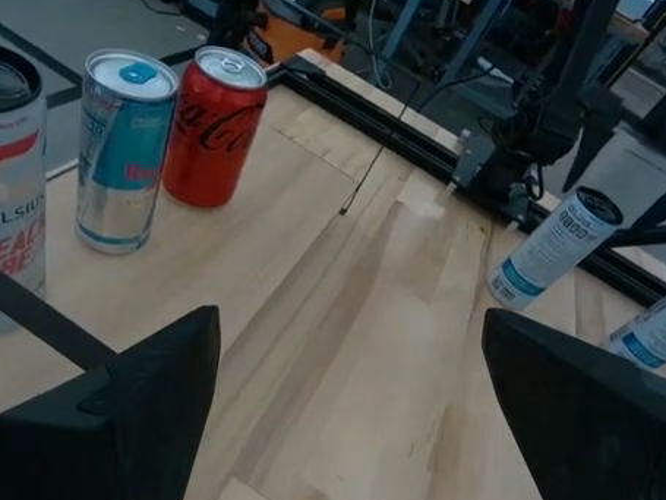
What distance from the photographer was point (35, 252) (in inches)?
9.91

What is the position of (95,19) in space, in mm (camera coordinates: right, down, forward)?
(-1196, -1158, 2336)

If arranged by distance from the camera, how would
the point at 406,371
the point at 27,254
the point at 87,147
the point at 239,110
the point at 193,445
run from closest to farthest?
the point at 193,445, the point at 27,254, the point at 87,147, the point at 239,110, the point at 406,371

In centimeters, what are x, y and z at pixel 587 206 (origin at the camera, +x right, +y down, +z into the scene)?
(25.6, -4.4, 48.1)

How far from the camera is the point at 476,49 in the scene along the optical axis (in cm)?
299.4

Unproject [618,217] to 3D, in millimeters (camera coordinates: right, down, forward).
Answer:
(290, -33, 486)

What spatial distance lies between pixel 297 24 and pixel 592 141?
2.105m

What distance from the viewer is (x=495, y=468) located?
0.412 meters

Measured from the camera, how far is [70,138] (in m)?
1.675

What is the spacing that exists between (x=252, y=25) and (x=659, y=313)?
2.311 meters

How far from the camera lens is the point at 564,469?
0.263ft

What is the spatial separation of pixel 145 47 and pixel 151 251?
2.381 meters

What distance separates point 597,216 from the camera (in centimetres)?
47.6

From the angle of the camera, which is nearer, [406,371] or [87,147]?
[87,147]

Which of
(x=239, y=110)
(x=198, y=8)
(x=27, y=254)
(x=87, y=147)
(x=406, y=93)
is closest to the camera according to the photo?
(x=27, y=254)

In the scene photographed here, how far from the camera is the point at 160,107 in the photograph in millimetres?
275

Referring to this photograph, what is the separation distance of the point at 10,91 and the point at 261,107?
19.3 centimetres

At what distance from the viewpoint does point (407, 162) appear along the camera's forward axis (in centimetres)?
74.0

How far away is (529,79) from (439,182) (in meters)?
0.185

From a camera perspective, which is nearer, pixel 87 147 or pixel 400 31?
pixel 87 147

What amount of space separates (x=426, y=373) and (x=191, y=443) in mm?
395

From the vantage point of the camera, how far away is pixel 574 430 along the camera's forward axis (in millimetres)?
77

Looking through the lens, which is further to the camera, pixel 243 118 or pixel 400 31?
pixel 400 31
